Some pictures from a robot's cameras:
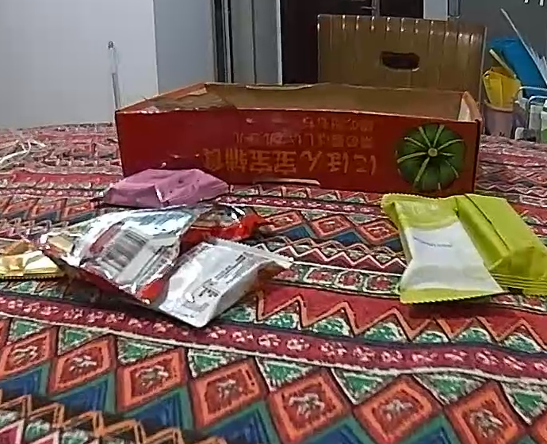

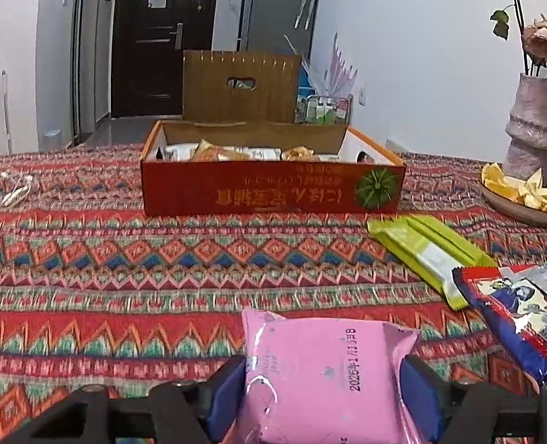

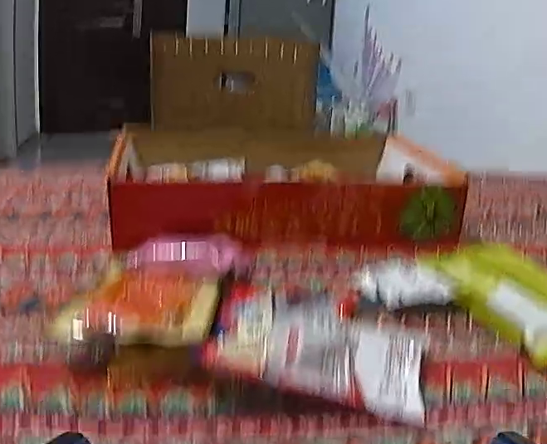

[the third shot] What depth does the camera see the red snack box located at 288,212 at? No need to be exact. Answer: About 0.54 m
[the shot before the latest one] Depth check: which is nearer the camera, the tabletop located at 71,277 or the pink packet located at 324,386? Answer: The pink packet
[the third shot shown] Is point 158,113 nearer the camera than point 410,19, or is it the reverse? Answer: Point 158,113
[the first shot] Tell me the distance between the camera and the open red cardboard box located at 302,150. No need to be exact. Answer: About 0.51 m
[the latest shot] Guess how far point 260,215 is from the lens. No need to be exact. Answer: About 0.54 m
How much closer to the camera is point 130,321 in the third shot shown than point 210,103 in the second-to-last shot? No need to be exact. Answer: 0.96 m
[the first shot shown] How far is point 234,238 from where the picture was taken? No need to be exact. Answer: About 0.38 m
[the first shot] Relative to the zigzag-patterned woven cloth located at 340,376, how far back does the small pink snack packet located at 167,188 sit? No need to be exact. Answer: About 0.22 m
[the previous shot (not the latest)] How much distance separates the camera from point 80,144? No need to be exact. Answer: About 3.45 m
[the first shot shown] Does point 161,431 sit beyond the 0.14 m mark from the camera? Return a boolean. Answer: True
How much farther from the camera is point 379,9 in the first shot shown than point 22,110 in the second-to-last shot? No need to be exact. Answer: 2.25 m
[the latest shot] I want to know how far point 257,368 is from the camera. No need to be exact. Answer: About 0.31 m
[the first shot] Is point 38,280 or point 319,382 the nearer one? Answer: Point 319,382
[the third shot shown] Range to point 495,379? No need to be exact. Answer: About 0.36 m
